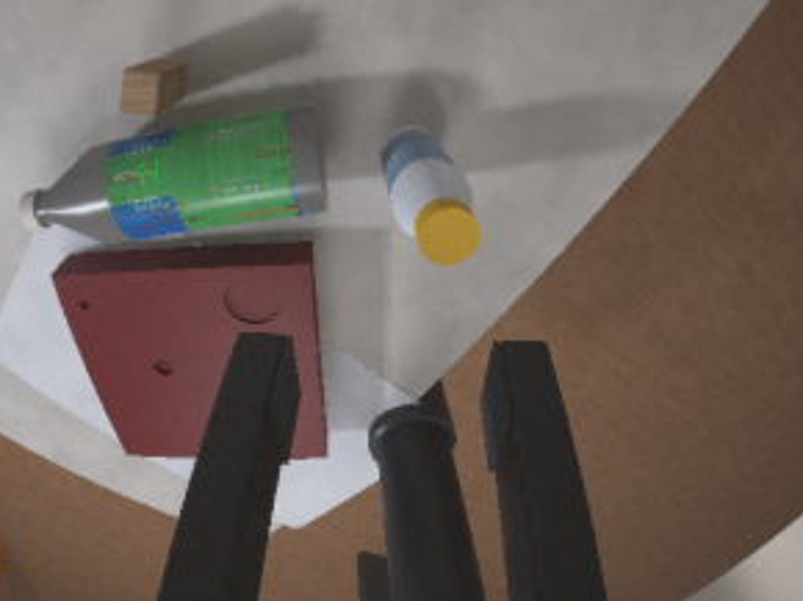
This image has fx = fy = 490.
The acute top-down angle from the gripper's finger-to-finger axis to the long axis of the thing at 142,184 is 5°.
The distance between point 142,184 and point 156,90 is 56 millimeters.
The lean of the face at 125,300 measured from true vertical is 90°.
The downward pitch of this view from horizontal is 56°.
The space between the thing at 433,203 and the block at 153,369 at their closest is 76 millimeters.
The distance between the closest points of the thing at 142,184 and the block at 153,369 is 26 millimeters.
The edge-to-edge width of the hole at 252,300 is 43 millimeters.
